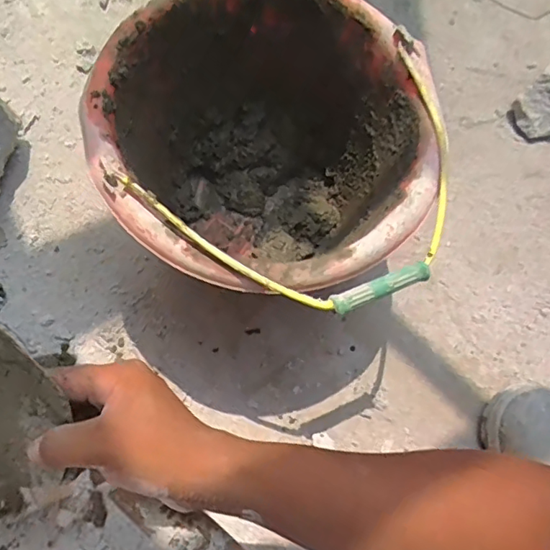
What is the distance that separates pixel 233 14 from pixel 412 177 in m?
0.24

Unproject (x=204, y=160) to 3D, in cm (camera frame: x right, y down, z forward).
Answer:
(-8.0, -12.9, 61.2)

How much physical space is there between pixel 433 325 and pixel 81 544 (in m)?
0.41

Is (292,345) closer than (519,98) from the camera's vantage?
Yes

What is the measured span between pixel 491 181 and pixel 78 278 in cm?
48.6

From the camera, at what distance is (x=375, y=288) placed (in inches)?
15.57

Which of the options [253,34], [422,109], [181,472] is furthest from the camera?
[253,34]

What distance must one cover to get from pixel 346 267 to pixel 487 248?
298 millimetres

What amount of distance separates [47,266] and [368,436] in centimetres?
38.3

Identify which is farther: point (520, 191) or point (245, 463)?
point (520, 191)

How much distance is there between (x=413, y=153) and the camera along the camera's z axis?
442 mm

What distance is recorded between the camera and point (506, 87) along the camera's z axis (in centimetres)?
70.2

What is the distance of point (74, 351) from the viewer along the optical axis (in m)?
0.55

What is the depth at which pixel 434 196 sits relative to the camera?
0.42 metres

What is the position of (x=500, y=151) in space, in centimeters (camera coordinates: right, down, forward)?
(27.0, -14.9, 68.2)

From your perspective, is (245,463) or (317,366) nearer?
(245,463)

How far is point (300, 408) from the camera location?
0.55 metres

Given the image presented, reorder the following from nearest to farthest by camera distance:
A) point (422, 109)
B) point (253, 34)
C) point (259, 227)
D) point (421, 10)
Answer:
1. point (422, 109)
2. point (253, 34)
3. point (259, 227)
4. point (421, 10)

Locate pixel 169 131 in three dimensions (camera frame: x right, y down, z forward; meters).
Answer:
(-0.111, -0.151, 0.564)

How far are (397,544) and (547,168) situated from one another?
529 millimetres

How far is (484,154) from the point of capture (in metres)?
0.68

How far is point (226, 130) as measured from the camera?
1.986ft

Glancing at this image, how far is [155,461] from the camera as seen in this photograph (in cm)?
29.1
